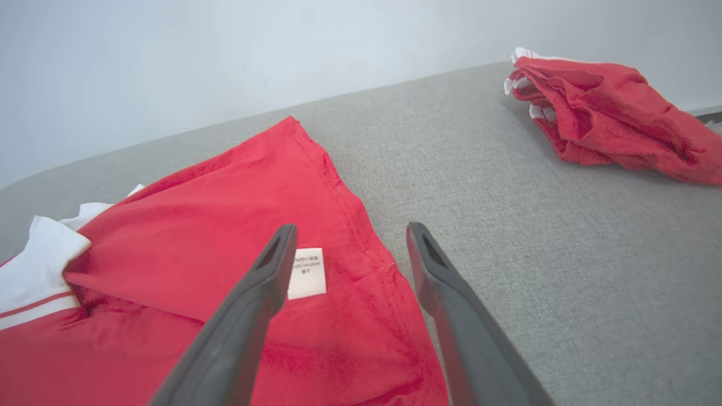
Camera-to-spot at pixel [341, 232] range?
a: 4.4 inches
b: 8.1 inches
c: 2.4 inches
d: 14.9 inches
b
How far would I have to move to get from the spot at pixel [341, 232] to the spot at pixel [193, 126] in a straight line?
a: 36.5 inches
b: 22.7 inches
b
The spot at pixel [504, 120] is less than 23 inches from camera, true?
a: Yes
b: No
a
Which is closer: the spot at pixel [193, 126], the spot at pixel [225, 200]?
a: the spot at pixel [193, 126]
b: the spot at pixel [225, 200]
b
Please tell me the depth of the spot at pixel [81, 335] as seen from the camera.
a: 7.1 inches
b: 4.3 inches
a
